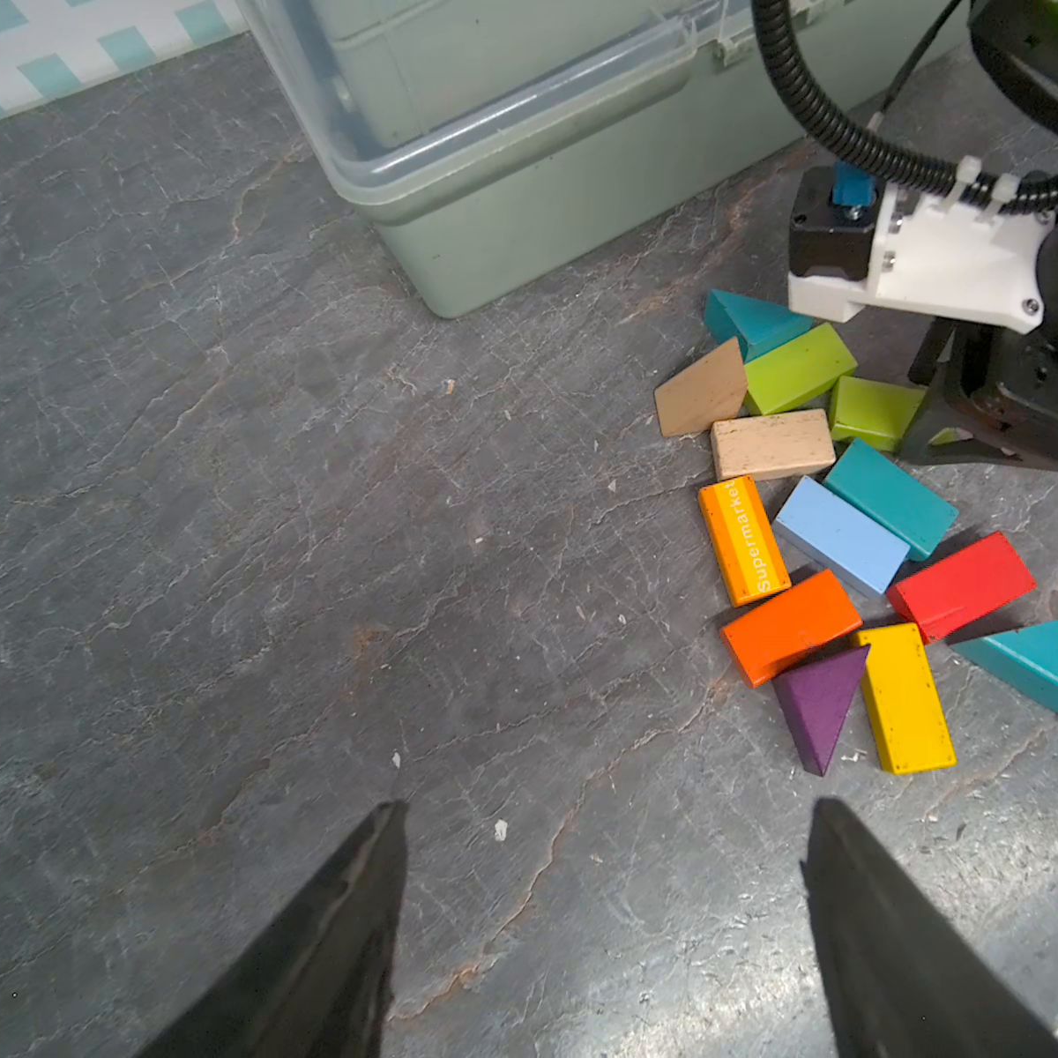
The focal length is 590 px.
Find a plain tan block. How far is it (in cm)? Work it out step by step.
Pixel: (772, 446)
Edges: (713, 454), (830, 438)
Size in the image = √((830 - 713)² + (454 - 438)²) = 118 px
True size ≈ 6.1 cm
Depth = focal length · true size / size in the image = 590 · 6.1 / 118 = 30.5 cm
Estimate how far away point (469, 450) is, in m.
0.333
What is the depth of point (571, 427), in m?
0.335
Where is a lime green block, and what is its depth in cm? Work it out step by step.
Pixel: (796, 372)
Edges: (745, 399), (846, 346)
Size in the image = √((846 - 745)² + (399 - 346)²) = 114 px
True size ≈ 6.4 cm
Depth = focal length · true size / size in the image = 590 · 6.4 / 114 = 33.1 cm
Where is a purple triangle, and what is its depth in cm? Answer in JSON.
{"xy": [814, 689], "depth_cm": 25.8}
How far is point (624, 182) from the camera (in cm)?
32.2
